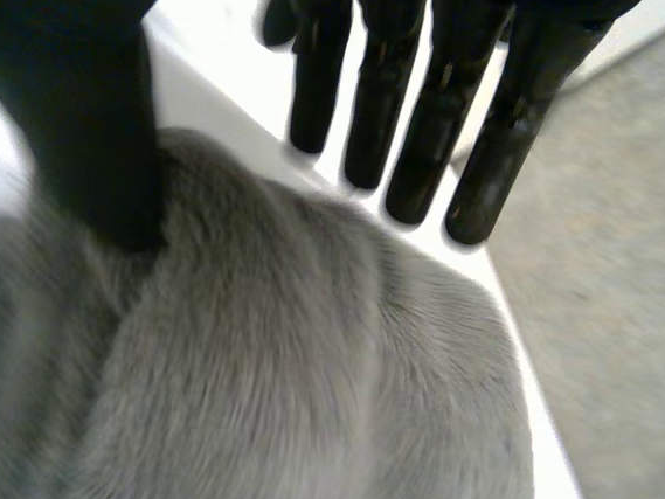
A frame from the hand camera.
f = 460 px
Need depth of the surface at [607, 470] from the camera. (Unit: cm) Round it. 57 cm
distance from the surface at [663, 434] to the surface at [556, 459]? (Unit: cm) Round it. 13 cm
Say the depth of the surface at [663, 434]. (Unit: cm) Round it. 55 cm
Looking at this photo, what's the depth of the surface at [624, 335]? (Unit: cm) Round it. 62 cm
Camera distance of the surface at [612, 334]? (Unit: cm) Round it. 63 cm
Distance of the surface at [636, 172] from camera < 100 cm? Yep
